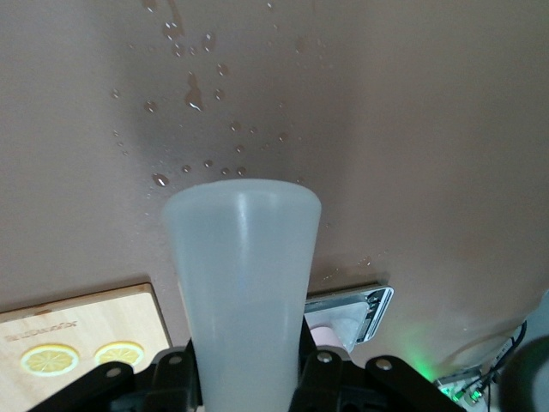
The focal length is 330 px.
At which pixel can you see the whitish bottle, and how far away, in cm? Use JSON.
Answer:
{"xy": [244, 275], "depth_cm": 12.8}

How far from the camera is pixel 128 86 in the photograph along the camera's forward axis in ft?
0.875

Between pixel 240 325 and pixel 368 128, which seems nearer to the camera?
pixel 240 325

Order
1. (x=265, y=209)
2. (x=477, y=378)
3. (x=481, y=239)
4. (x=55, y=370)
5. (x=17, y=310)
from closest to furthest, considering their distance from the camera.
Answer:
(x=265, y=209) → (x=17, y=310) → (x=55, y=370) → (x=481, y=239) → (x=477, y=378)

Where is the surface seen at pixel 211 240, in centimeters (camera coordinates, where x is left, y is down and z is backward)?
(2.5, 1.3, -12.9)

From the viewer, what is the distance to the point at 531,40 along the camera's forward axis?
1.160 feet

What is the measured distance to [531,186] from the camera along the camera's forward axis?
0.509 m

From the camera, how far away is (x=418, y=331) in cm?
69.4

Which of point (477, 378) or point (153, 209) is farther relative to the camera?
point (477, 378)

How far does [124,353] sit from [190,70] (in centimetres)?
36.2

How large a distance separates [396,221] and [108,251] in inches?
14.42

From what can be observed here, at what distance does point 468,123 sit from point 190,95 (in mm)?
326

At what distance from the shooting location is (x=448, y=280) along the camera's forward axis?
60.3cm

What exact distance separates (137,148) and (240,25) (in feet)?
0.455

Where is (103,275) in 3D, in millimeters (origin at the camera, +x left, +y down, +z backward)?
(194, 76, -370)

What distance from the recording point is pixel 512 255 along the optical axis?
0.619m

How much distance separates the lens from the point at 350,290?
51.0 cm

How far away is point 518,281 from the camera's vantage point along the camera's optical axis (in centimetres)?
69.1
